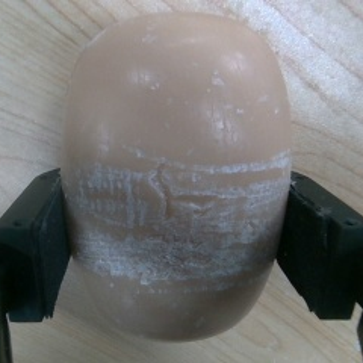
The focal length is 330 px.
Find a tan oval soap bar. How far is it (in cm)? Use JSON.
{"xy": [174, 165], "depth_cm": 6.5}
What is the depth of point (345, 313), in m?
0.07
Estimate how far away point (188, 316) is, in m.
0.08
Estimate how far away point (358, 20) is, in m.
0.09
